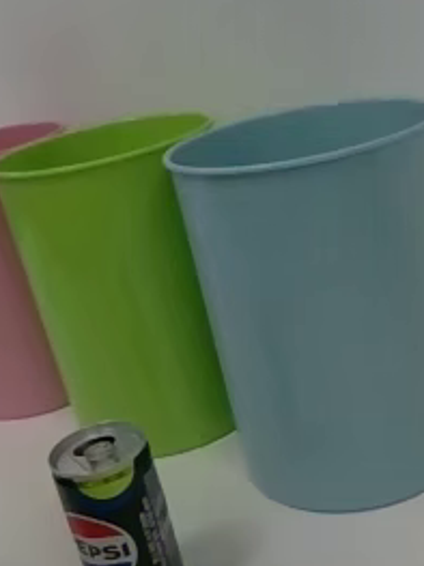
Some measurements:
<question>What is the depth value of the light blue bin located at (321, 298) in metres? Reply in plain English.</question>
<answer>That's 0.468 m.</answer>
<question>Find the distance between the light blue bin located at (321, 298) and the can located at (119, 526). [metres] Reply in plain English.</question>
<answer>Looks like 0.163 m.</answer>
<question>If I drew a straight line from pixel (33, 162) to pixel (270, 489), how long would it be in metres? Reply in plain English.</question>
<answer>About 0.310 m apart.</answer>
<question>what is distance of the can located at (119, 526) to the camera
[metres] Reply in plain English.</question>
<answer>It's 0.429 m away.</answer>
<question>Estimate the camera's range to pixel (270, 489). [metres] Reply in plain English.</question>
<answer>It's 0.542 m away.</answer>
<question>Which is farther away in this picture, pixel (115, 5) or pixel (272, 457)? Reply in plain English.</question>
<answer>Looks like pixel (115, 5).</answer>
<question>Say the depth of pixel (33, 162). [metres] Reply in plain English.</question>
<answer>About 0.666 m from the camera.</answer>
